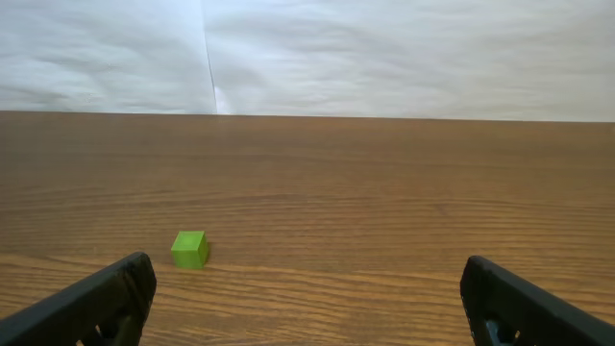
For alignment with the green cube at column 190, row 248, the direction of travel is left.
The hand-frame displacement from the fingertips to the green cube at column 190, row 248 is 0.116 m to the left, 0.134 m down and 0.162 m forward.
